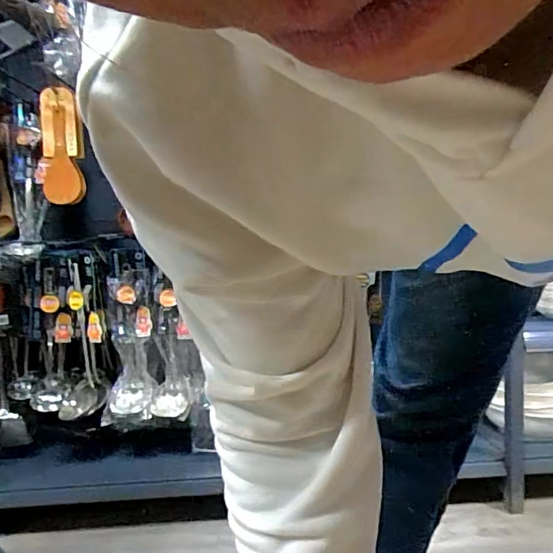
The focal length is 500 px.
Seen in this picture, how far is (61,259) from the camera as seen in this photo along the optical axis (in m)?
1.134

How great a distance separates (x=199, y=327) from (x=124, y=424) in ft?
3.018

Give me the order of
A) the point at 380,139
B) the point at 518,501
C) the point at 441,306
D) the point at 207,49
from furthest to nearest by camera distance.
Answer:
the point at 518,501 → the point at 441,306 → the point at 380,139 → the point at 207,49

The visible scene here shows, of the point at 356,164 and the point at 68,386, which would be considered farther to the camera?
the point at 68,386

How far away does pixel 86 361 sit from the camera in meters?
1.186

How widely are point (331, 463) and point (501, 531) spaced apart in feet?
3.389

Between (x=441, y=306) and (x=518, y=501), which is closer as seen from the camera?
(x=441, y=306)

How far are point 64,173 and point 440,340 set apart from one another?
2.822 feet

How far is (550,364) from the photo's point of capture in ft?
4.092

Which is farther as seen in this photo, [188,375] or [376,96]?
[188,375]

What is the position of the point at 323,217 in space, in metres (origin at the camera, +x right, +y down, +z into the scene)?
(0.022, -0.028, 0.239)

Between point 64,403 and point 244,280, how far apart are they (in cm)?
103.9

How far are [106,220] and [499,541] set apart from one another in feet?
3.766

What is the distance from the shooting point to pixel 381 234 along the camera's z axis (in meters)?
0.254

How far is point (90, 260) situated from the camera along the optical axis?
3.794 feet

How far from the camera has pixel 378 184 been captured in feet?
0.768

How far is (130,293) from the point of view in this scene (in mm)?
1159

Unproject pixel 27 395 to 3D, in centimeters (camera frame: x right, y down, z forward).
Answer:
(-61.3, 29.4, 123.4)

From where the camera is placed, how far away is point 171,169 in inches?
8.30

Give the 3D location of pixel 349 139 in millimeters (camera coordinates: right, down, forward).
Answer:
(32, -59, 217)

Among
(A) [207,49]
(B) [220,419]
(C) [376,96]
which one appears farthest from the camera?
(B) [220,419]

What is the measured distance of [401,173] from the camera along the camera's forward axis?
0.231 meters

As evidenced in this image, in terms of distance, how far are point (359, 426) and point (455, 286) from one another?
0.957 feet
